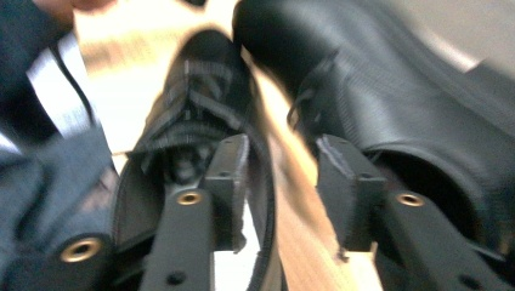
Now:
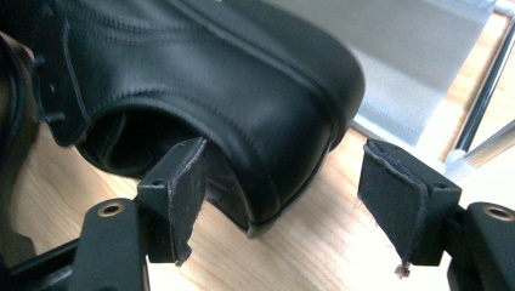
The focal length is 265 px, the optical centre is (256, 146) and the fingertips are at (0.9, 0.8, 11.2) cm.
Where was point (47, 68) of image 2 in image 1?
[316, 103]
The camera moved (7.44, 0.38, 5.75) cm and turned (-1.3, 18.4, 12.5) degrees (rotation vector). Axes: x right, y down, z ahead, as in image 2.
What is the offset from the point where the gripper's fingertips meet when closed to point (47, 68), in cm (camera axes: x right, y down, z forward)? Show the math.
Match in image 1: (316, 103)
Lens distortion: small
Without the rotation = (316, 103) rotated by (1.3, -18.4, -12.5) degrees = (219, 95)
Parallax in x = 219 - 47 = 172 px
Pixels from centre = 219 - 256 = -37 px
Depth = (focal length * move right - pixels from centre * move ahead) / parallax = (265 * 7.44 - (-37) * 5.75) / 172 = (1971.6 - (-212.75)) / 172 = 2184.35 / 172 = 12.7 cm
Right of the camera = (x - centre x) * depth / focal length = (47 - 256) * 12.7 / 265 = -10.0 cm
Down from the camera = (y - centre y) * depth / focal length = (68 - 146) * 12.7 / 265 = -3.7 cm
Offset = (right, down, depth) - fingertips = (-10.0, -3.7, 12.7) - (0.9, 0.8, 11.2) = (-10.9, -4.5, 1.5) cm
Would closing now pinch that exact spot? no
